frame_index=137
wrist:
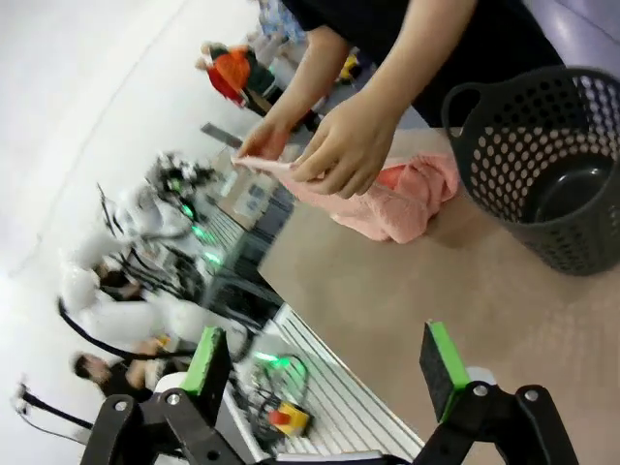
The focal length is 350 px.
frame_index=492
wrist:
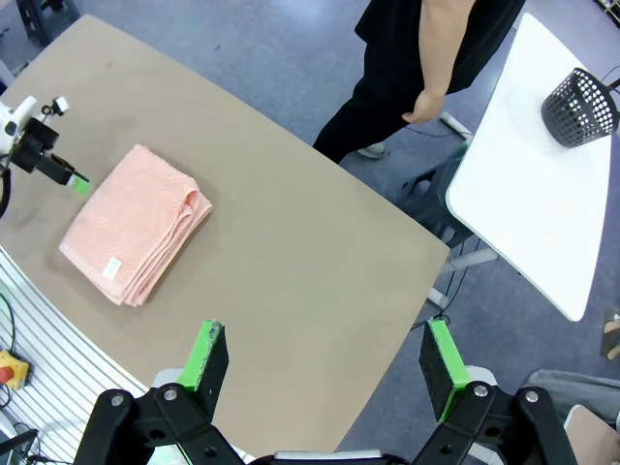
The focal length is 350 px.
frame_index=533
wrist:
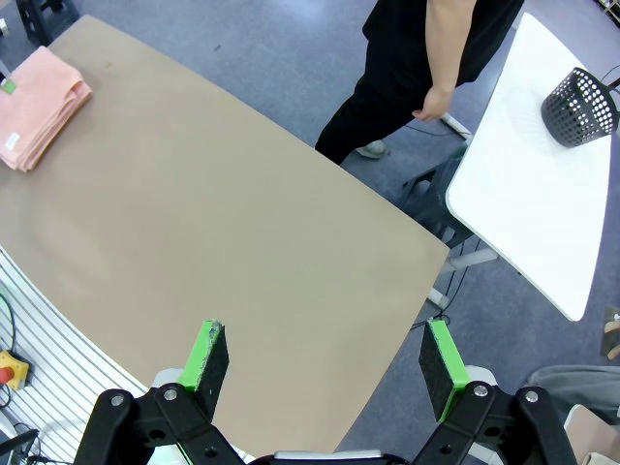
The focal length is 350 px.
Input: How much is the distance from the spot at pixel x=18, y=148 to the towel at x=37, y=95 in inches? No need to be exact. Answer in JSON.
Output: {"estimate_in": 5}
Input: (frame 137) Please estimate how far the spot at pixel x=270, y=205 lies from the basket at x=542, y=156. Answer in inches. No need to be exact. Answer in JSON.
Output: {"estimate_in": 72}
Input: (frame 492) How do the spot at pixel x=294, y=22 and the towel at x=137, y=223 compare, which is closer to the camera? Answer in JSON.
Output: {"estimate": "towel at x=137, y=223"}
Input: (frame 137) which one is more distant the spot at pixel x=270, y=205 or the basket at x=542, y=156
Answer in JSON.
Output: {"estimate": "spot at pixel x=270, y=205"}
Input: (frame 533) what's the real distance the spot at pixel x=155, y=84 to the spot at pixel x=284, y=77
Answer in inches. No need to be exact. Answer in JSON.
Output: {"estimate_in": 47}
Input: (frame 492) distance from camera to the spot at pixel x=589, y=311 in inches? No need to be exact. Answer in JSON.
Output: {"estimate_in": 74}
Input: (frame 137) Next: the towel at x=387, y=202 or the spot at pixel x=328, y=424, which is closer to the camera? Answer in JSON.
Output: {"estimate": "towel at x=387, y=202"}
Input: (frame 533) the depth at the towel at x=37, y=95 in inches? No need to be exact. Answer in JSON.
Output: {"estimate_in": 23}
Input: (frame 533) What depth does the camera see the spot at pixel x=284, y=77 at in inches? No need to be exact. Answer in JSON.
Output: {"estimate_in": 70}
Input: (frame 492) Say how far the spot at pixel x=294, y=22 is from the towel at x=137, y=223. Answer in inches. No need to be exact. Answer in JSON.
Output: {"estimate_in": 73}
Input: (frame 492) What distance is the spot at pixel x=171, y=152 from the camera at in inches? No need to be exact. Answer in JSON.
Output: {"estimate_in": 27}
